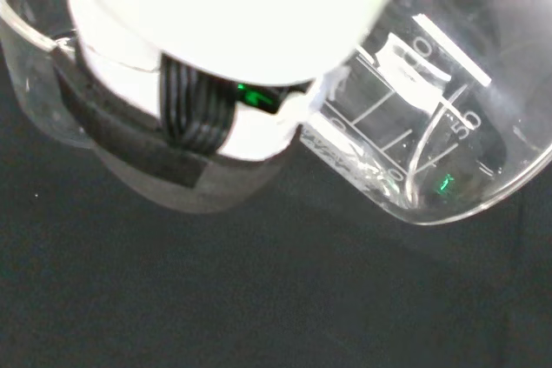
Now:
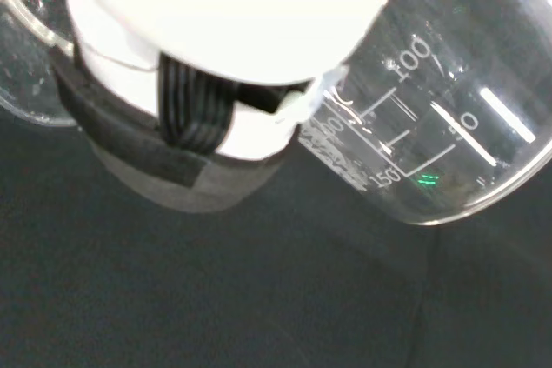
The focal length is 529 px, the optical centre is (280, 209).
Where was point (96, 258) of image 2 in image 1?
[140, 271]
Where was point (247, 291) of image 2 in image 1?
[299, 301]
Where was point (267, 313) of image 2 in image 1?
[323, 324]
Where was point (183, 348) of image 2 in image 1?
[234, 361]
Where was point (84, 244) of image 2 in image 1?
[128, 258]
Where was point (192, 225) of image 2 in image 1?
[236, 235]
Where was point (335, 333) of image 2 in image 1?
[403, 346]
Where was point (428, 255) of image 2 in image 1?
[510, 257]
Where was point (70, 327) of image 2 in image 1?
[118, 340]
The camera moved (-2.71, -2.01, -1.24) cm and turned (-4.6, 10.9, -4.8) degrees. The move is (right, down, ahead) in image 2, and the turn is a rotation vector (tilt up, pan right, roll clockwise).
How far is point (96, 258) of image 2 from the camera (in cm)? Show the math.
Same point in image 1: (140, 271)
Lens distortion: small
Without the rotation = (140, 271) rotated by (4.6, -10.9, 4.8) degrees = (23, 214)
Parallax in x = 23 - 96 = -73 px
Pixels from centre = 23 - 280 = -257 px
Depth = (focal length × move right - pixels from centre × move ahead) / parallax = (529 × (-2.71) - (-257) × (-1.24)) / (-73) = (-1433.59 - 318.68) / (-73) = -1752.27 / (-73) = 24.0 cm
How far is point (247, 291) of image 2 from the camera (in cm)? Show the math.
Same point in image 1: (299, 301)
Lens distortion: small
Without the rotation = (299, 301) rotated by (4.6, -10.9, 4.8) degrees = (192, 256)
Parallax in x = 192 - 247 = -55 px
Pixels from centre = 192 - 280 = -88 px
Depth = (focal length × move right - pixels from centre × move ahead) / parallax = (529 × (-2.71) - (-88) × (-1.24)) / (-55) = (-1433.59 - 109.12) / (-55) = -1542.71 / (-55) = 28.0 cm
